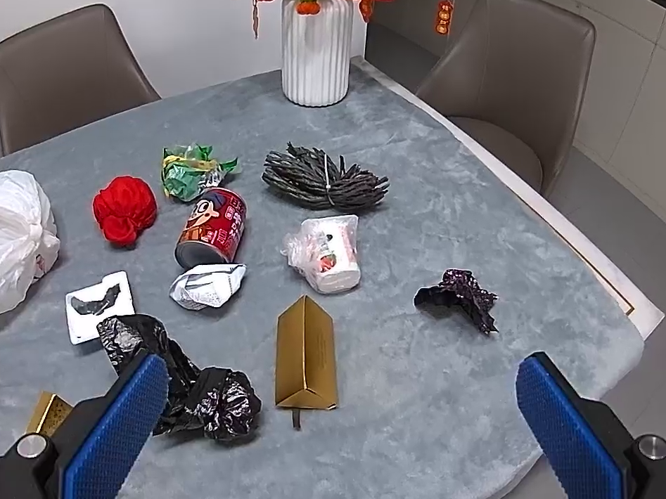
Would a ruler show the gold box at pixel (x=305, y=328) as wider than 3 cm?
Yep.

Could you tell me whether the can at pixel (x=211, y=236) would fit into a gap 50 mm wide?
Nope.

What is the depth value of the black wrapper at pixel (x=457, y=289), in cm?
44.1 cm.

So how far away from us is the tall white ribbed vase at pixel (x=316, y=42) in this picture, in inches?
25.1 in.

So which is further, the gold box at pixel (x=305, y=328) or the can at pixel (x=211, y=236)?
The can.

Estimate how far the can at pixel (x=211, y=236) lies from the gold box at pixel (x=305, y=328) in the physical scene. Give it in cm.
14.6 cm.

